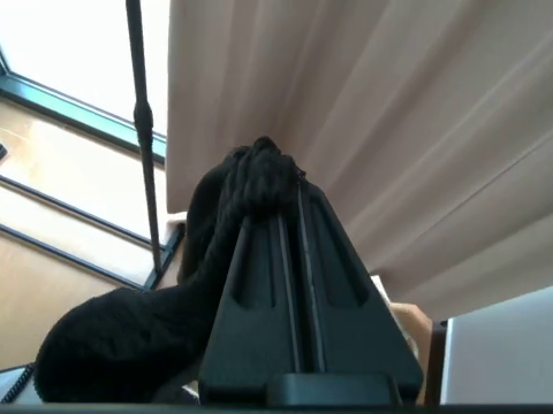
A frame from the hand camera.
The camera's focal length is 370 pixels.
- What's the 3D distance point (39, 199) to point (339, 35)?
- My estimate is 4.0 ft.
- Compared with point (39, 199), is point (339, 35) farther from the camera?
- No
- What distance separates point (7, 36) from the camera?
- Close to 4.4 ft.
- I'm wondering how far point (436, 350) is from point (129, 237).
- About 3.8 ft, straight-line.
- Give the 3D distance separating point (455, 91) and point (7, 36).
- Just about 5.2 ft.
- distance from camera to point (129, 237)?
- The depth is 4.4 ft.
- I want to know how far point (521, 63) is from the camera.
- The camera is 1.7 ft from point (521, 63).
- How far from the camera would you say point (436, 350) is?
- I'd estimate 4.4 ft.
